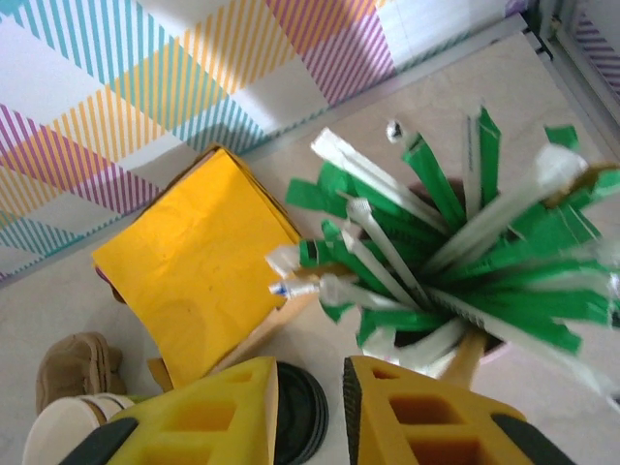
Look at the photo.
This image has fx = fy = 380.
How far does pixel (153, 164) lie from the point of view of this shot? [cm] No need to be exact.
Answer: About 49 centimeters.
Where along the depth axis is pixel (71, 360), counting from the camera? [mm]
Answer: About 475 millimeters.
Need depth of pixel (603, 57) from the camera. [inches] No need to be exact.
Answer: About 15 inches.
